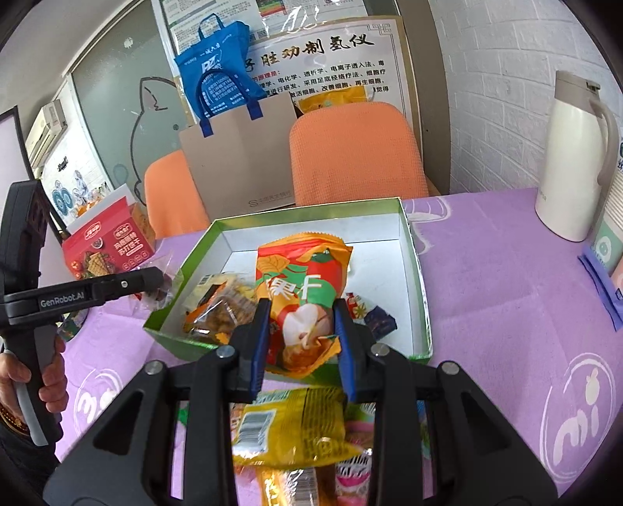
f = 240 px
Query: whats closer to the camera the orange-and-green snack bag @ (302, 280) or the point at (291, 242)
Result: orange-and-green snack bag @ (302, 280)
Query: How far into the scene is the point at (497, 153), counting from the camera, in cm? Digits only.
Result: 48.4
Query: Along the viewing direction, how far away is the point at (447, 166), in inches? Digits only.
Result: 34.9
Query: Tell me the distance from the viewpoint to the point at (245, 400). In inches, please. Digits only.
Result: 2.5
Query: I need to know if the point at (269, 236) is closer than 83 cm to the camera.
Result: yep
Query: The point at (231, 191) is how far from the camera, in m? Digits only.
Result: 0.819
